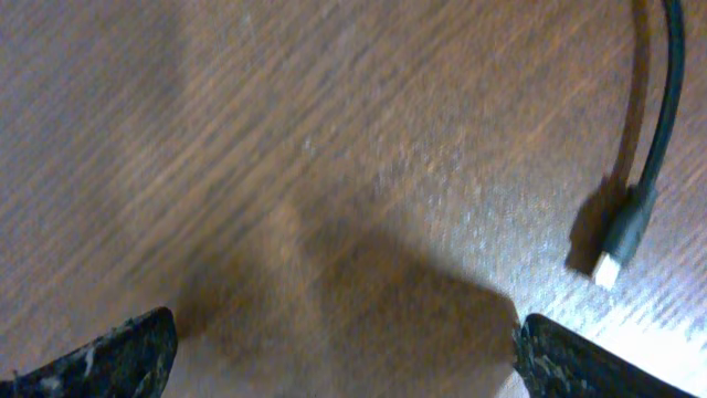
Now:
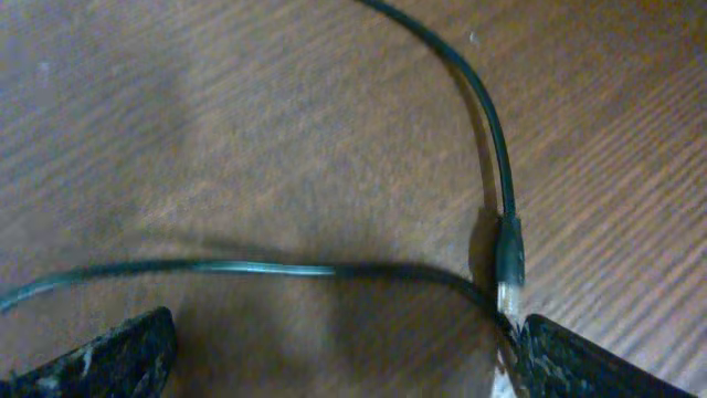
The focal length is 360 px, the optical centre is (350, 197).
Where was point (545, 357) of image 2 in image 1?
on the gripper
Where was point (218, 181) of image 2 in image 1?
[477, 123]
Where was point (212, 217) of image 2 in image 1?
[482, 164]
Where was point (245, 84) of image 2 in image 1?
[476, 0]
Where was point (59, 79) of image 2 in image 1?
[264, 32]
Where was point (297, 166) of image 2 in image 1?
[560, 91]
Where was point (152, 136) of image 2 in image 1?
[390, 82]
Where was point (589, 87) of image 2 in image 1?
out of view
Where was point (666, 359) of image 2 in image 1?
out of view
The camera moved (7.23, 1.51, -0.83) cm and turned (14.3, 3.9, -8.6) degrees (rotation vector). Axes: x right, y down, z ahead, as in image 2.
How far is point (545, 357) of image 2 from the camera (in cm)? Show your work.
In image 1: it moves with the camera, so can't triangulate
Estimated depth ~ 8.2 cm
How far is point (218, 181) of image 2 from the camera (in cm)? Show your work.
In image 1: (477, 123)
Lens distortion: small
Corrected for the turn = (477, 123) rotated by (-14.3, -3.9, 8.6) degrees = (451, 231)
Shift in x = 451 - 218 = 233 px
Pixels from centre = 451 - 350 = 101 px
Depth = (focal length * move right - pixels from centre * move ahead) / shift = (360 * 7.23 - 101 * (-0.83)) / 233 = (2602.8 - (-83.83)) / 233 = 2686.63 / 233 = 11.5 cm
